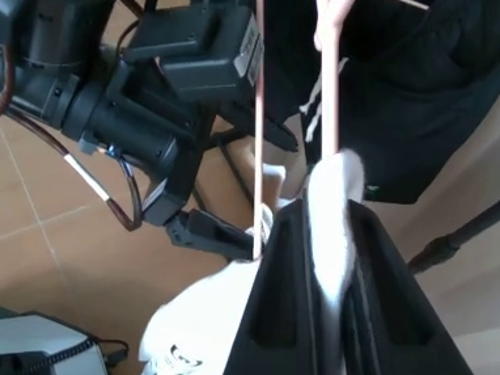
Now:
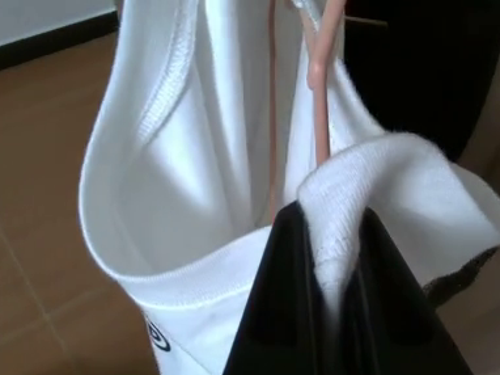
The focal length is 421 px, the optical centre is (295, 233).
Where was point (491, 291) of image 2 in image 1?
[463, 269]
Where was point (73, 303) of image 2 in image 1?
[67, 214]
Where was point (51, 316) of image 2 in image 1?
[45, 223]
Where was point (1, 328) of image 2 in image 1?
out of view
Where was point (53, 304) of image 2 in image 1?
[47, 212]
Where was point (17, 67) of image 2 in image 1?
out of view
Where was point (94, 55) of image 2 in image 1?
out of view
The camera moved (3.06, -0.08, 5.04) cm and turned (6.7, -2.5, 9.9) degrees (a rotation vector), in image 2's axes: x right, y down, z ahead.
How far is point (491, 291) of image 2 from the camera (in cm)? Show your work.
In image 1: (463, 269)
Lens distortion: small
Without the rotation = (463, 269) rotated by (-6.7, 2.5, -9.9) degrees = (495, 288)
Shift in x = 495 - 491 = 4 px, too small to triangulate
Estimated depth: about 88.4 cm
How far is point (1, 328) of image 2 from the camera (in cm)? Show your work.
In image 1: out of view, so can't triangulate
Estimated depth: about 111.7 cm
